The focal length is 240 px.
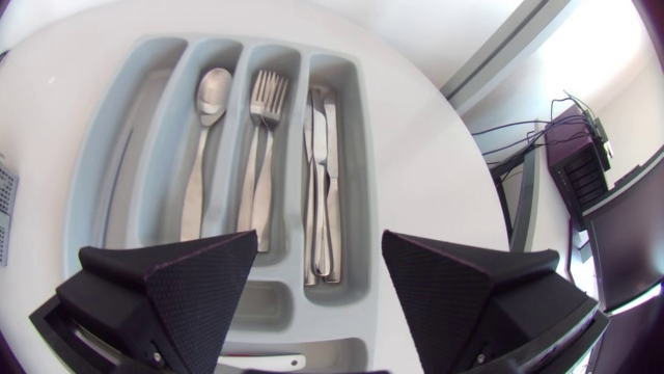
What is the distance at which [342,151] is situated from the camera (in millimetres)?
254

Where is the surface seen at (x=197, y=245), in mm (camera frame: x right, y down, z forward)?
(-44, 25, 72)

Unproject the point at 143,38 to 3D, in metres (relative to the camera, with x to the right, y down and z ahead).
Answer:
(-0.213, -0.162, 0.184)

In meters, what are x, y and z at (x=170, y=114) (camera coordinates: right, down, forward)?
(-0.140, -0.056, 0.180)

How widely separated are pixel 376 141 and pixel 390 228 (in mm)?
109

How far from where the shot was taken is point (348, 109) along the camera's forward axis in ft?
0.850

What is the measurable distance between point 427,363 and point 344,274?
139 millimetres

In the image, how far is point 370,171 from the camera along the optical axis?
20.5 centimetres

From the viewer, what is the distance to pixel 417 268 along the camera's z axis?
8.1 centimetres

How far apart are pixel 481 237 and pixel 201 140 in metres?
0.390

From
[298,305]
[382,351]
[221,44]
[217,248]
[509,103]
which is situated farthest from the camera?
[509,103]

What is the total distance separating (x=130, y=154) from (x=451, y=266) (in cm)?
28.4

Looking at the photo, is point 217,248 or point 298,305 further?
point 298,305

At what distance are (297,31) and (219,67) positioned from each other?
6.84 inches

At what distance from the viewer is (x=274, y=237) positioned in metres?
0.204

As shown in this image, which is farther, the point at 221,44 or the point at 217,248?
the point at 221,44

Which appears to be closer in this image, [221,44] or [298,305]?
[298,305]

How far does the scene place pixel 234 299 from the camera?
87 millimetres

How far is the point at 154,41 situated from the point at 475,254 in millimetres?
331

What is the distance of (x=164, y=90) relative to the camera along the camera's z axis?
0.569ft

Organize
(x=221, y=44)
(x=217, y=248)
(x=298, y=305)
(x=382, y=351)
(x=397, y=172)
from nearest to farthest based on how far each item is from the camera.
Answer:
1. (x=217, y=248)
2. (x=298, y=305)
3. (x=382, y=351)
4. (x=221, y=44)
5. (x=397, y=172)

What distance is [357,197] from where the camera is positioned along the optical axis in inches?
8.32

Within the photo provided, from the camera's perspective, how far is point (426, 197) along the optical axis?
281mm
